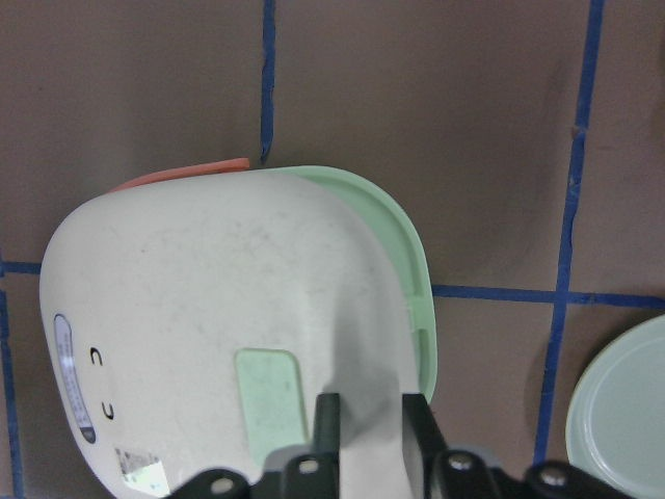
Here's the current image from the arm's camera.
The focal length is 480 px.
Give the lateral move that would center the gripper on the button.
A) 3.5 cm to the left B) 3.5 cm to the right
A) 3.5 cm to the left
Give me the range from the camera to the button.
A) 10.0 cm B) 17.1 cm
B) 17.1 cm
From the hand camera, give the button's vertical offset from the gripper centerline.
0.8 cm up
